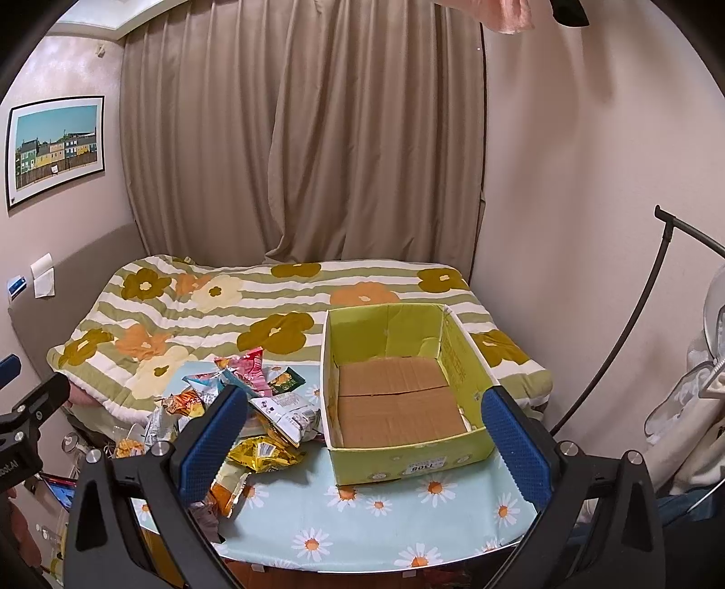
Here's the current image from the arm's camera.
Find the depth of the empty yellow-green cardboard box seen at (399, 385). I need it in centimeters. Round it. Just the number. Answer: 54
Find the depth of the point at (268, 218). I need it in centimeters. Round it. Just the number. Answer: 151
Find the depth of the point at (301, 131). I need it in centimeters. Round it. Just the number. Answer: 118
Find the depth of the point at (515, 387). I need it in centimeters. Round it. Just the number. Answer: 67
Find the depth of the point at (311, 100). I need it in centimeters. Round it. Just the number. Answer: 108
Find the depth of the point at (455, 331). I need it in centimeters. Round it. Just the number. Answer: 53
